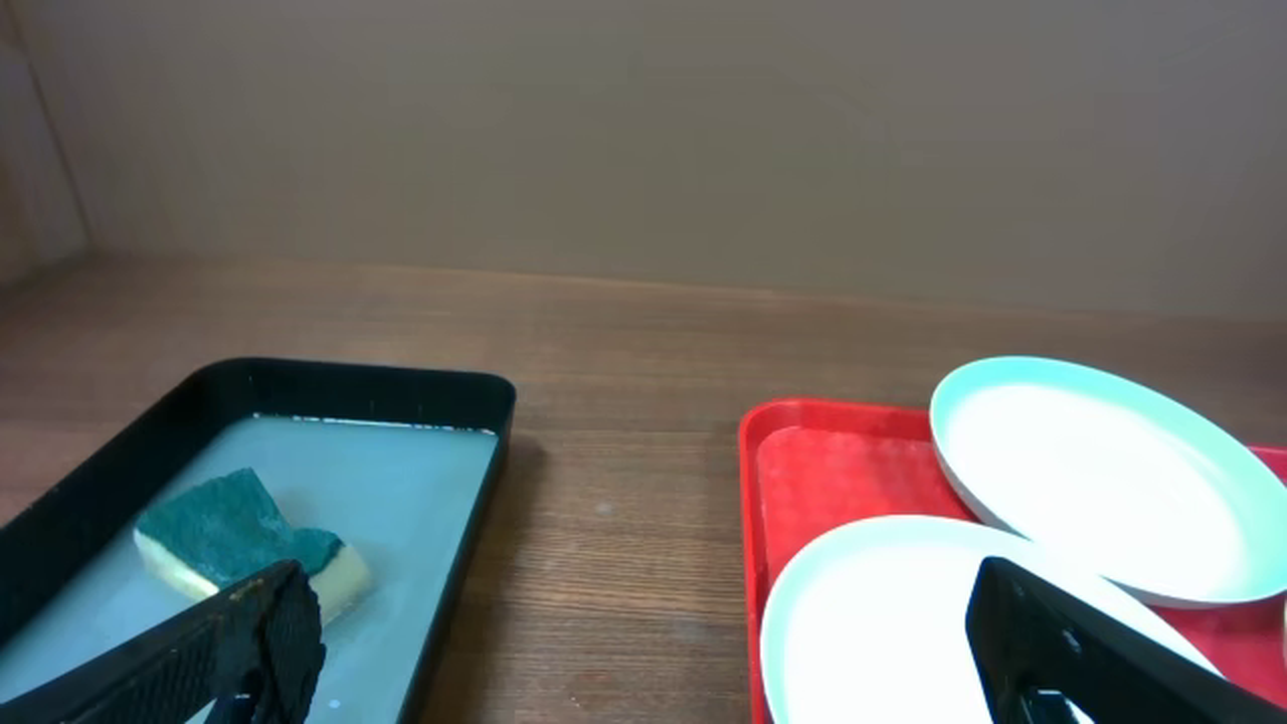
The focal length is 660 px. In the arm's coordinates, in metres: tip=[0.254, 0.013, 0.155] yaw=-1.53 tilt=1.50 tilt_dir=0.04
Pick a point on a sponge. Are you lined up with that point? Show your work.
Sponge: pixel (244, 531)
Going straight down, the gripper lands: below the picture
Gap right in the picture ≈ -0.165 m
Gap up in the picture ≈ 0.142 m
Picture right, in the arm's axes = (cos(yaw), sin(yaw)) = (cos(-1.53), sin(-1.53)) = (0.041, -0.999)
Picture up, in the arm's axes = (-sin(yaw), cos(yaw)) = (0.999, 0.041)
Move = gap right × picture right + gap up × picture up = -0.165 × (0.041, -0.999) + 0.142 × (0.999, 0.041) = (0.135, 0.171) m
Target = tip + move = (0.254, 0.013) + (0.135, 0.171) = (0.389, 0.184) m
Distance to move = √(0.135² + 0.171²) = 0.218 m
Lined up (within 0.02 m)? 0.218 ≥ 0.02, so no
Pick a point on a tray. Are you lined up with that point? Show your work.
Tray: pixel (769, 483)
Going straight down, the gripper lands: below the picture
Gap right in the picture ≈ 0.083 m
Gap up in the picture ≈ 0.222 m
Picture right, in the arm's axes = (cos(yaw), sin(yaw)) = (cos(-1.53), sin(-1.53)) = (0.041, -0.999)
Picture up, in the arm's axes = (-sin(yaw), cos(yaw)) = (0.999, 0.041)
Move = gap right × picture right + gap up × picture up = 0.083 × (0.041, -0.999) + 0.222 × (0.999, 0.041) = (0.225, -0.074) m
Target = tip + move = (0.254, 0.013) + (0.225, -0.074) = (0.479, -0.061) m
Distance to move = √(0.225² + (-0.074)²) = 0.237 m
Lined up (within 0.02 m)? 0.237 ≥ 0.02, so no
